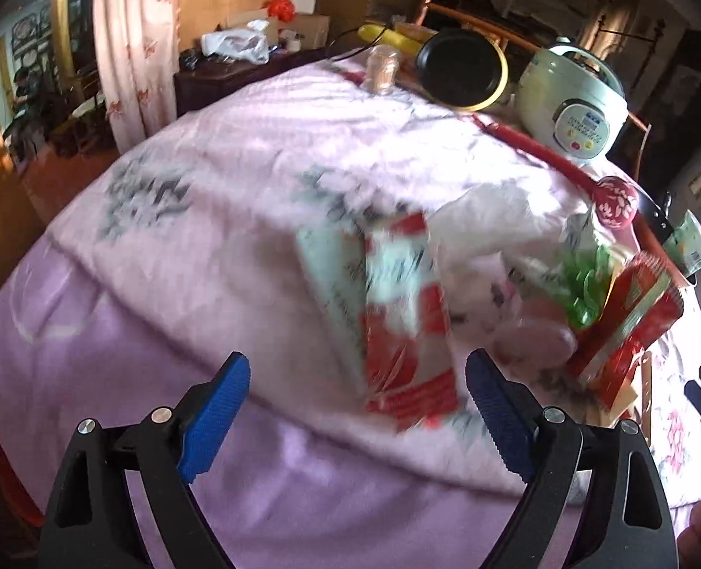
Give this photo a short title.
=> Gripper over a cluttered table
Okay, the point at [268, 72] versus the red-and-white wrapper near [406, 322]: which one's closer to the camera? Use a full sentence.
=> Between the point at [268, 72] and the red-and-white wrapper near [406, 322], the lens is nearest to the red-and-white wrapper near [406, 322].
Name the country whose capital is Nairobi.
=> Kenya
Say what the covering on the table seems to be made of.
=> It seems to be made of fabric.
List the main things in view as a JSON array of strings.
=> ["black gripper with blue pads", "flowered tablecloth", "red and white packet", "pale green packet", "rice cooker", "black pan with yellow rim", "small jar", "red packet", "curtain"]
